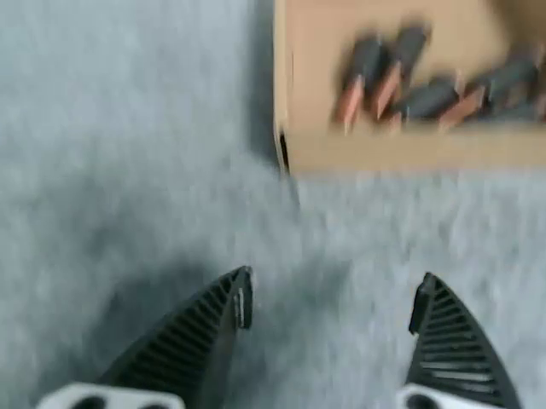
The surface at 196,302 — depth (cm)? 10.6
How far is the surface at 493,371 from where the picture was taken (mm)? 80
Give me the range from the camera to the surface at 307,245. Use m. 0.176
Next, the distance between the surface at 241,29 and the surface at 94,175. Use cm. 13.3
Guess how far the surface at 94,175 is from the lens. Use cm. 20.3
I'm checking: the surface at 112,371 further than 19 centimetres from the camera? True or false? False.
